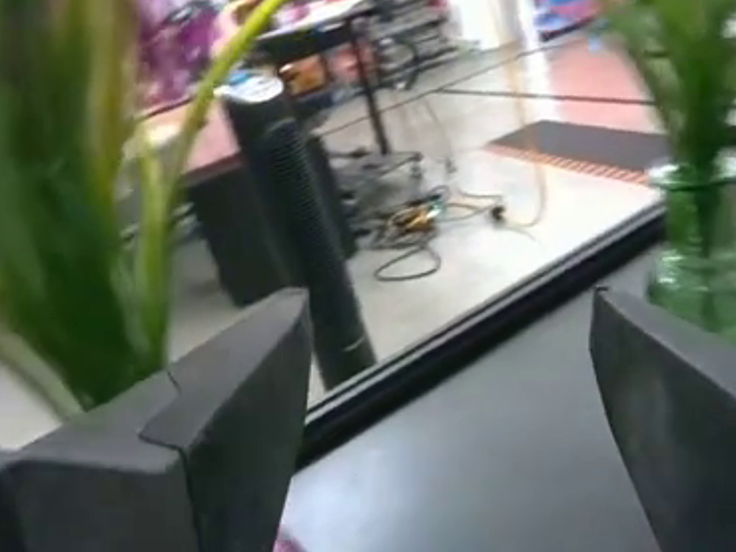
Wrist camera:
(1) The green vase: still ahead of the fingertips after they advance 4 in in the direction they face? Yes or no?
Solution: Yes
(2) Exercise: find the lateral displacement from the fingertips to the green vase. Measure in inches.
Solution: 6.3 in right
